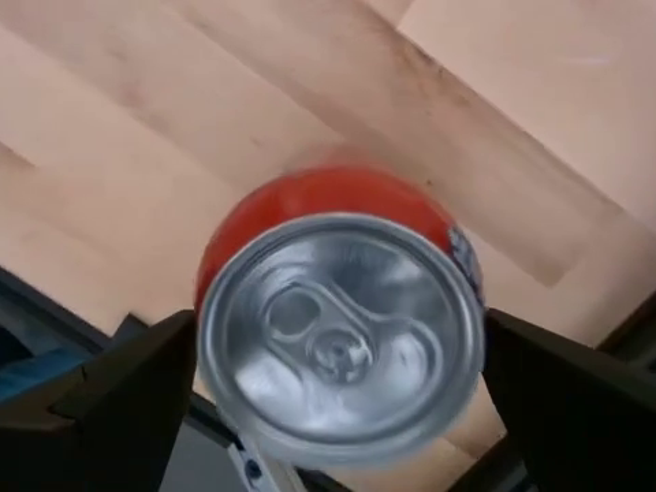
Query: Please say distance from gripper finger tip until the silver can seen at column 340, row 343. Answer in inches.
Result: 0.6 inches.
